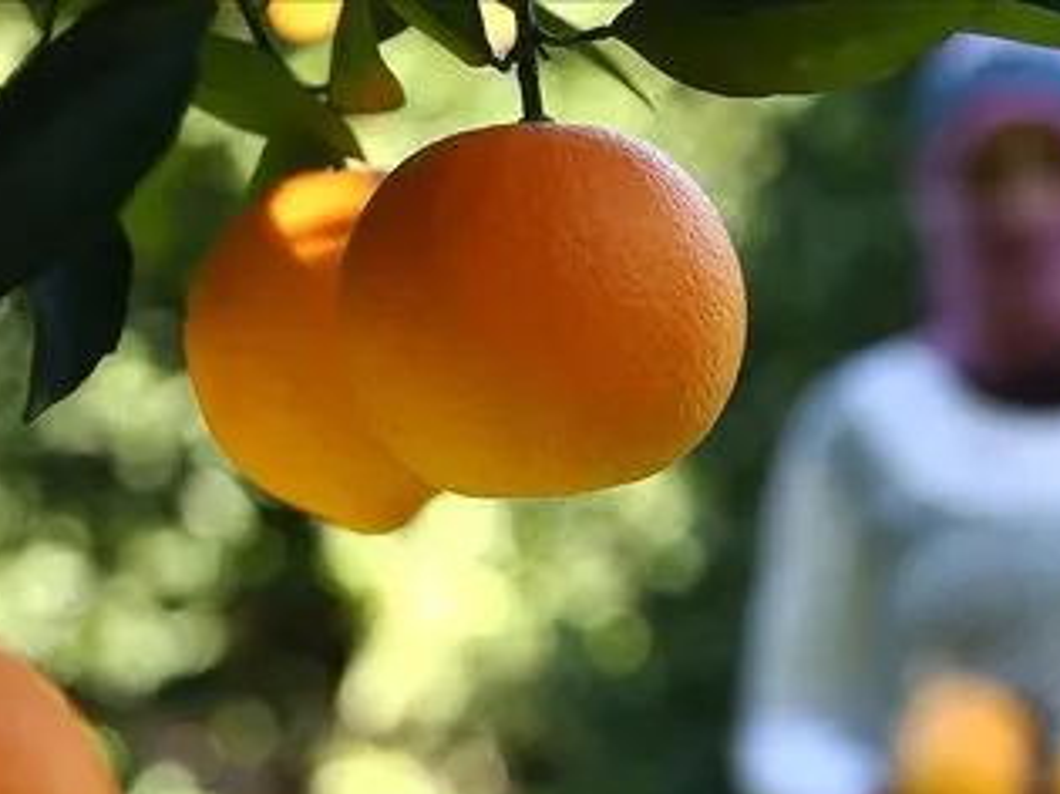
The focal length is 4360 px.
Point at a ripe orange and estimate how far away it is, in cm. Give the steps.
Pixel: (540, 311)
Edges: (344, 314), (742, 307)
Size in pixels = √((742 - 344)² + (314 - 307)²) = 398 px
Physical size ≈ 7.5 cm
Depth = focal length · physical size / size in pixels = 4360 · 7.5 / 398 = 82.2 cm
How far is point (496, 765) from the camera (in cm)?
443.1
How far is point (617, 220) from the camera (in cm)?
82.9
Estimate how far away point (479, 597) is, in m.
4.166
